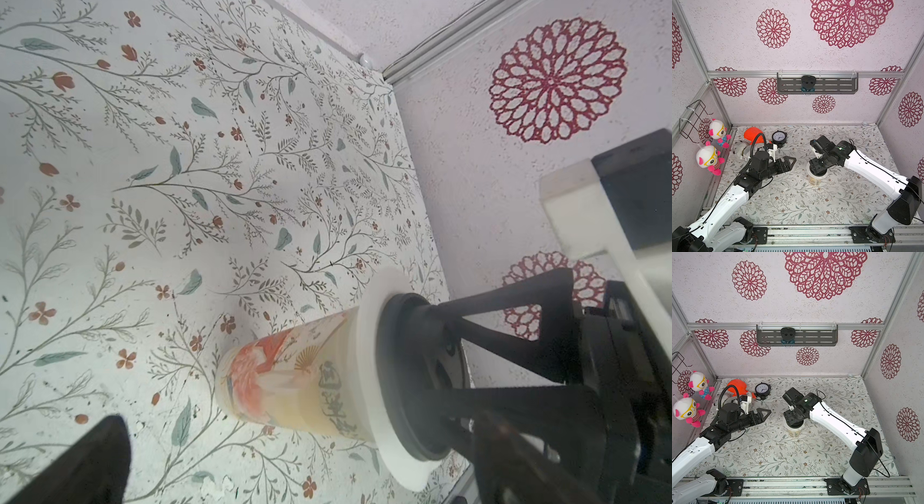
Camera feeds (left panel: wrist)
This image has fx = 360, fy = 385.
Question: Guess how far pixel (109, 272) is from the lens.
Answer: 25.8 cm or so.

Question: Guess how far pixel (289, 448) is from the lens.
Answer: 34.6 cm or so.

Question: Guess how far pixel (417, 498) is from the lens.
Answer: 48.1 cm or so.

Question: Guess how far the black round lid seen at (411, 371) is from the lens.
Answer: 20.7 cm or so.

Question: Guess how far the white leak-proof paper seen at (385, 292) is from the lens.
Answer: 23.4 cm or so.

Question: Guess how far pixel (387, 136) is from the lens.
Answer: 68.4 cm or so.

